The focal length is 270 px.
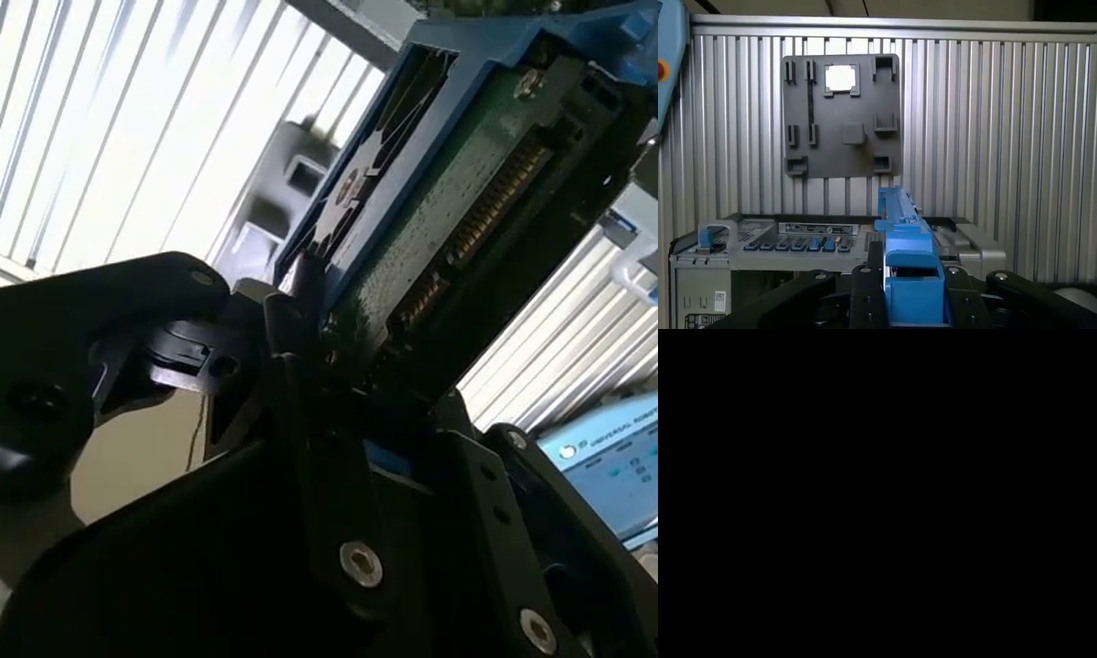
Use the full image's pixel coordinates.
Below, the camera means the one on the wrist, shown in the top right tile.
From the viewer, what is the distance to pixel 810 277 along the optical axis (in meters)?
0.107

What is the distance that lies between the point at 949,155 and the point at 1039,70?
23.0 centimetres

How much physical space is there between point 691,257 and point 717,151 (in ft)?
0.706

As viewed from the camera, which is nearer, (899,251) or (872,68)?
(899,251)

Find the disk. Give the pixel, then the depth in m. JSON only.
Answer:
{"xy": [904, 274], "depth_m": 0.110}

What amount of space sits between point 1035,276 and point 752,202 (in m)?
0.554

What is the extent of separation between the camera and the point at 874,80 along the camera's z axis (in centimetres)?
47.5

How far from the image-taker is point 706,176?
1.580 ft

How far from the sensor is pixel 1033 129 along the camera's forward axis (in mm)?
499

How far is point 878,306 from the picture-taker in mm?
88

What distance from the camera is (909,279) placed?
0.105m

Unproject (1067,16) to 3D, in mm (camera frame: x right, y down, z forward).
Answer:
(900, -722, 1273)

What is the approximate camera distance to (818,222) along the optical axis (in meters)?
0.474

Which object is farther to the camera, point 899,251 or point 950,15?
point 950,15

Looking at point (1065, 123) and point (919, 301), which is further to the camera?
point (1065, 123)

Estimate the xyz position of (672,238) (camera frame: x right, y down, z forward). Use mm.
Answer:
(-369, 126, 484)

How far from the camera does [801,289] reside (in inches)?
3.90

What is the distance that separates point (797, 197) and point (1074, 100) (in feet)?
1.777
